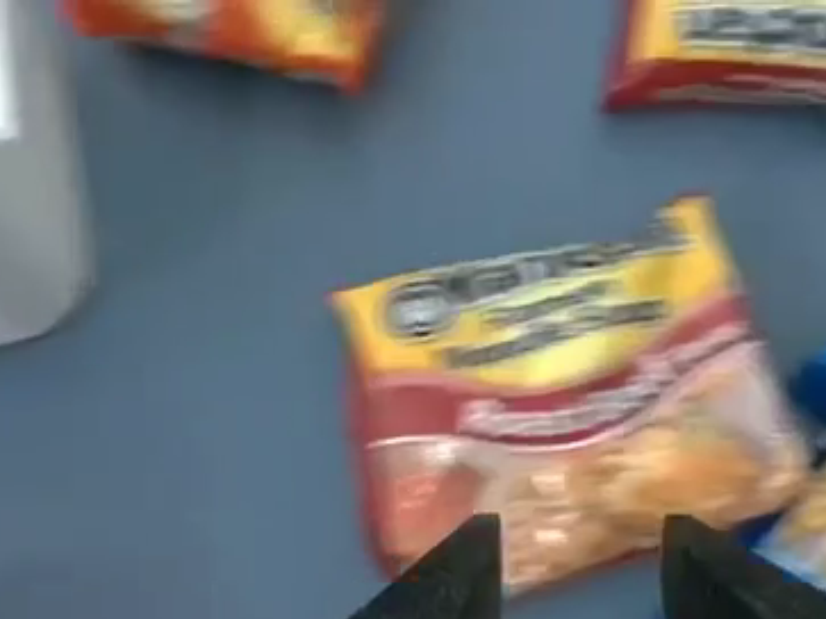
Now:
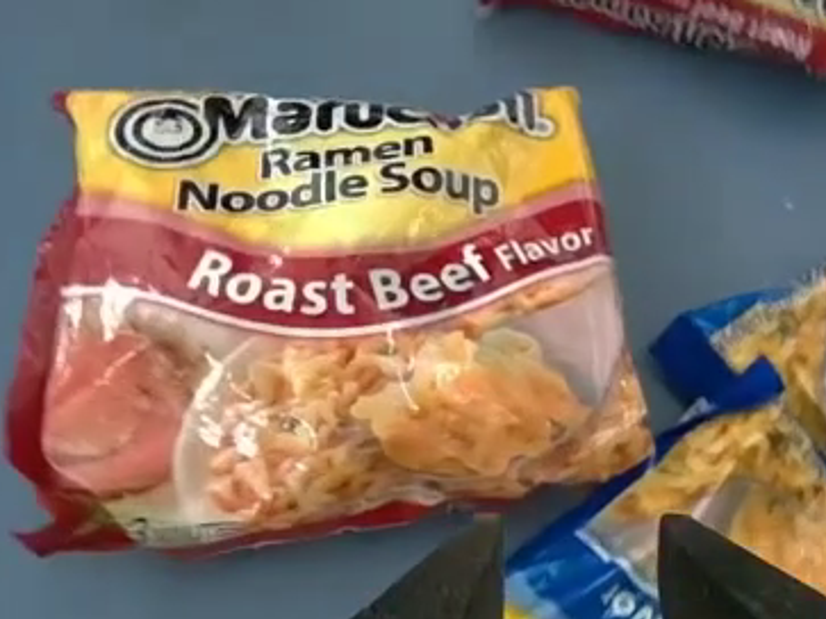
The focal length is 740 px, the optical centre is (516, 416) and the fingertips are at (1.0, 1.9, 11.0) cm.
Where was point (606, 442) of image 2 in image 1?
[775, 485]
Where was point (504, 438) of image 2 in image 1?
[703, 496]
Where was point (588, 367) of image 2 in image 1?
[754, 433]
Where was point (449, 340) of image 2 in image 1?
[652, 433]
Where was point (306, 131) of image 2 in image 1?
[512, 289]
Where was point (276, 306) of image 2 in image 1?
[526, 431]
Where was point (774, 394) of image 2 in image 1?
out of view
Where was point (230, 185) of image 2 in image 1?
[471, 344]
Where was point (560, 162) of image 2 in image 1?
[707, 269]
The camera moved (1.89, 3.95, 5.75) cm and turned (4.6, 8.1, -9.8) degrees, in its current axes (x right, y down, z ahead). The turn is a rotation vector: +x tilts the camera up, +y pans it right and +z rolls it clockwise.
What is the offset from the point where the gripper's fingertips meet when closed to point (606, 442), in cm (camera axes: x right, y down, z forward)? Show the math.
In image 1: (775, 485)
Lens distortion: small
With the camera's turn undone = (775, 485) rotated by (-4.6, -8.1, 9.8) degrees = (645, 575)
Parallax in y = 575 - 442 = 133 px
Pixels from centre = 575 - 416 = 159 px
Depth = (focal length * move down - pixels from centre * move ahead) / parallax = (740 * 3.95 - 159 * 5.75) / 133 = (2923 - 914.25) / 133 = 2008.75 / 133 = 15.1 cm
Right of the camera = (x - centre x) * depth / focal length = (606 - 516) * 15.1 / 740 = 1.8 cm
Down from the camera = (y - centre y) * depth / focal length = (442 - 416) * 15.1 / 740 = 0.5 cm
Offset = (right, down, depth) - fingertips = (1.8, 0.5, 15.1) - (1.0, 1.9, 11.0) = (0.8, -1.4, 4.1) cm
Between the fingers? no
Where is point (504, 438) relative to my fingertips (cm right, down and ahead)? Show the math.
In image 1: (703, 496)
Lens distortion: small
With the camera's turn undone = (703, 496) rotated by (-4.6, -8.1, 9.8) degrees = (576, 576)
Parallax in y = 576 - 438 = 138 px
Pixels from centre = 576 - 416 = 160 px
Depth = (focal length * move down - pixels from centre * move ahead) / parallax = (740 * 3.95 - 160 * 5.75) / 138 = (2923 - 920) / 138 = 2003 / 138 = 14.5 cm
Right of the camera = (x - centre x) * depth / focal length = (504 - 516) * 14.5 / 740 = -0.2 cm
Down from the camera = (y - centre y) * depth / focal length = (438 - 416) * 14.5 / 740 = 0.4 cm
Offset = (right, down, depth) - fingertips = (-0.2, 0.4, 14.5) - (1.0, 1.9, 11.0) = (-1.2, -1.5, 3.5) cm
Between the fingers? no
